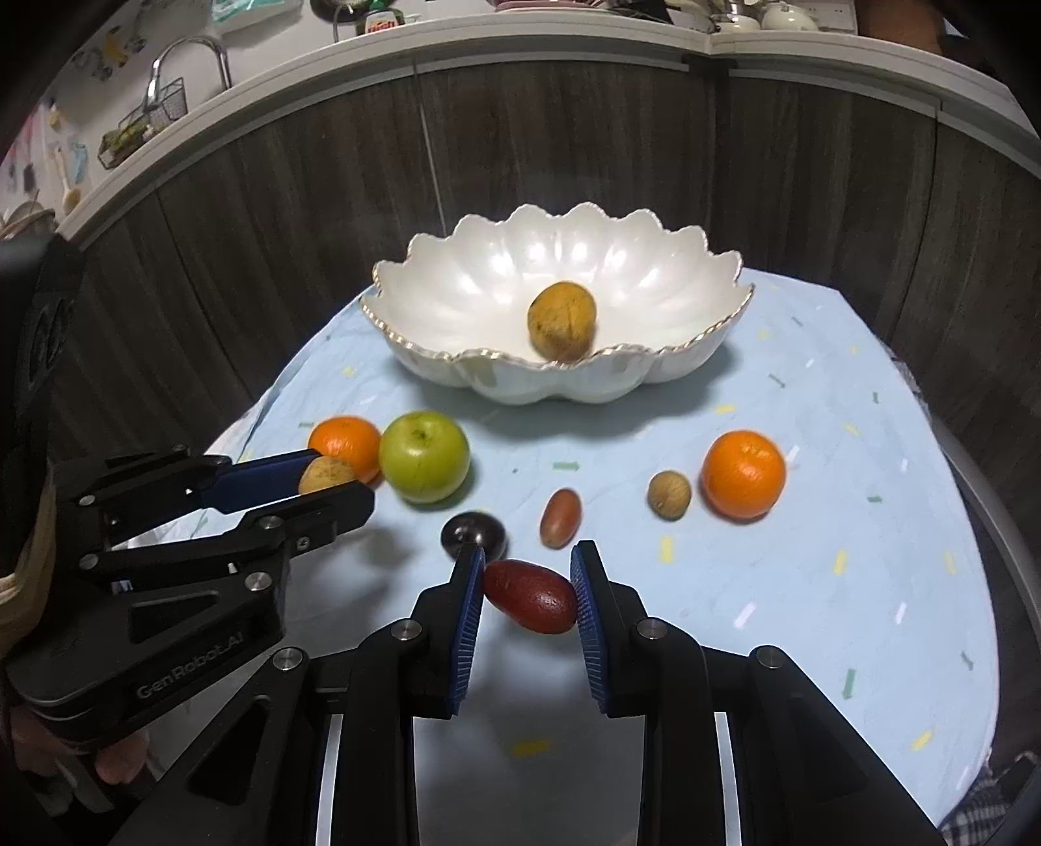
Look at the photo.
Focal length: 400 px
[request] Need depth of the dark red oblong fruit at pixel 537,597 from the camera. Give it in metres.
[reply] I'd estimate 0.102 m.
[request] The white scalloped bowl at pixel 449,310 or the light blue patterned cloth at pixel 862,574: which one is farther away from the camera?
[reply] I think the white scalloped bowl.
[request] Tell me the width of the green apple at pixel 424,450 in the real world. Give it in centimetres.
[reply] I'd put it at 4.5 cm.
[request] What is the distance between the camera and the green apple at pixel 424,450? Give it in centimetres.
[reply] 18.6 cm.
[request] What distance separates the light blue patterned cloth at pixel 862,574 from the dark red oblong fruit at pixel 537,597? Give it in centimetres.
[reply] I get 17.4 cm.
